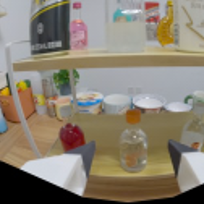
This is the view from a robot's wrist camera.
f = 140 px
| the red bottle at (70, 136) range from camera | 199 mm. |
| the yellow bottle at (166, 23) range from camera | 206 mm. |
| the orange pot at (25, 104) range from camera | 646 mm. |
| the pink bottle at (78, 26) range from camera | 236 mm. |
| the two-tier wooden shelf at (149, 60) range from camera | 117 mm. |
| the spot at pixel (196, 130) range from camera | 163 mm. |
